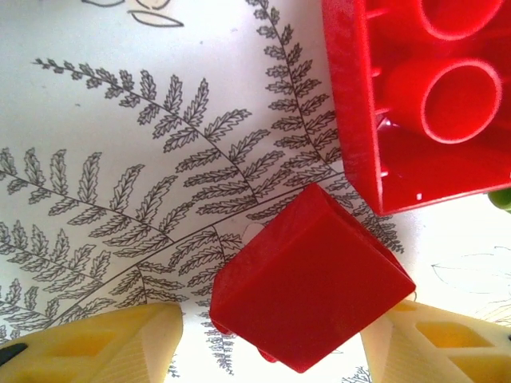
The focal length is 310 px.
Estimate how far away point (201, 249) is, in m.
0.083
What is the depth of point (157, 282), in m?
0.087
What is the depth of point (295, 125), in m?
0.071
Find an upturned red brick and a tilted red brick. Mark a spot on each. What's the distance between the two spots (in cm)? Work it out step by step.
Upturned red brick: at (430, 103), depth: about 5.0 cm
Tilted red brick: at (307, 288), depth: about 6.9 cm
Offset in the image plane: about 4.0 cm
Depth offset = 6.9 - 5.0 = 1.9 cm
Distance = sqrt(offset in the image plane^2 + depth offset^2) = sqrt(4.0^2 + 1.9^2) = 4.4 cm
